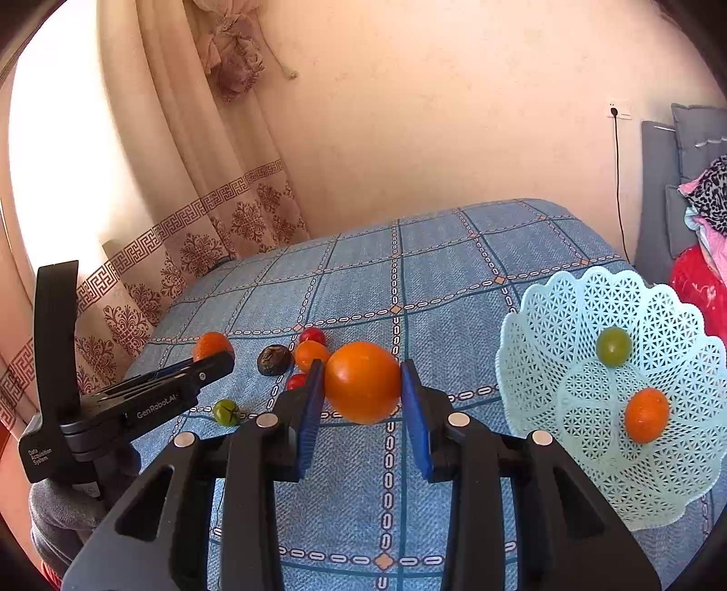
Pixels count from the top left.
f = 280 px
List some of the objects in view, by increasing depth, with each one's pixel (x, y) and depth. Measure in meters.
- green tomato: [224, 411], 0.238 m
- red cherry tomato: [297, 380], 0.245 m
- red cherry tomato: [314, 333], 0.299 m

